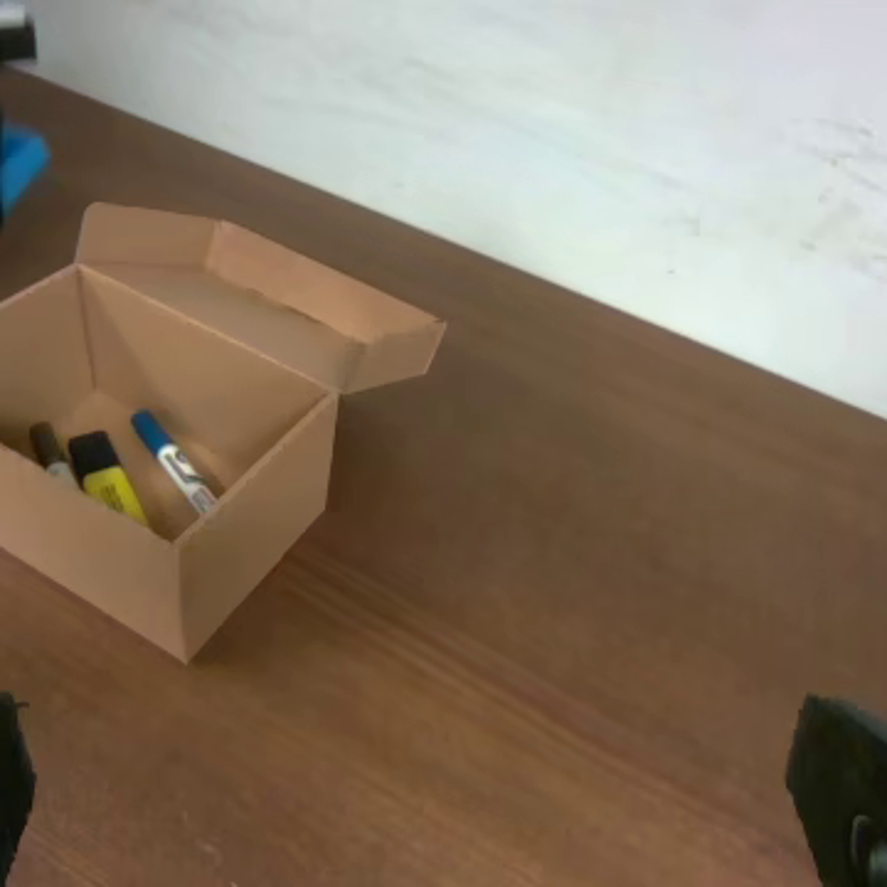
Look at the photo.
<question>With the camera turning leftward, would whatever is at the centre of the current view leave the shot later or earlier than the blue-capped marker at (158, 442)?</question>
<answer>Earlier.</answer>
<question>Coming at the blue-capped marker at (158, 442) from the side nearest the gripper: is that from the right or left in the image?</question>
<answer>Right.</answer>
